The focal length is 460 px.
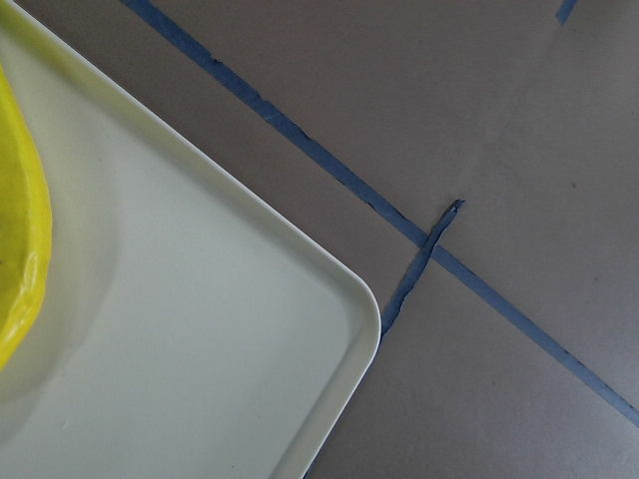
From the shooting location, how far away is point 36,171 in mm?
193

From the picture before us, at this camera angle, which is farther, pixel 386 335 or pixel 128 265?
pixel 386 335

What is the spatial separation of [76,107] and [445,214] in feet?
0.706

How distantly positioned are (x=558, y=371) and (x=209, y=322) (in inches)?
9.72

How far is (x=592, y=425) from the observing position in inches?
13.26

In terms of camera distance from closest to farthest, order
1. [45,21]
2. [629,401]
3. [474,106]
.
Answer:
1. [45,21]
2. [474,106]
3. [629,401]

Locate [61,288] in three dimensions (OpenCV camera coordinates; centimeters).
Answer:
(-11.9, 2.2, 21.4)

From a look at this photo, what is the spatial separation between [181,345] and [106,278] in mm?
48

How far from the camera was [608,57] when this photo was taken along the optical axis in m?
0.361

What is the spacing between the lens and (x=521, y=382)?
1.030ft

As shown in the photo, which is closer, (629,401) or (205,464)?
(205,464)

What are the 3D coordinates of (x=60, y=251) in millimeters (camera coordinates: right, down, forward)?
(-120, 5, 215)

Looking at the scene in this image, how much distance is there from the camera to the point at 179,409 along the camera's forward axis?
9.05 inches

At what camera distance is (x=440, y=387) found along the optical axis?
11.40 inches

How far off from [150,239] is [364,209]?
12.1cm

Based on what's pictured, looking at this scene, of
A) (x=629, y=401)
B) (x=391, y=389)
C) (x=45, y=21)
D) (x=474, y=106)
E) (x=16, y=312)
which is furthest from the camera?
(x=629, y=401)

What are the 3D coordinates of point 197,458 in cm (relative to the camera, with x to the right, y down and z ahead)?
(-6.1, 10.8, 23.2)

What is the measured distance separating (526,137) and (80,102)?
0.279 metres

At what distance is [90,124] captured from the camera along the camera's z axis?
221 mm

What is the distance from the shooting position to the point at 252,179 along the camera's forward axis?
0.822ft

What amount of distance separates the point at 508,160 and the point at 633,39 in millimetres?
174

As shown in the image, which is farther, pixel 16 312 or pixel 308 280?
pixel 308 280

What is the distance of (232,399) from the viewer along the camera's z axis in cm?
23.9
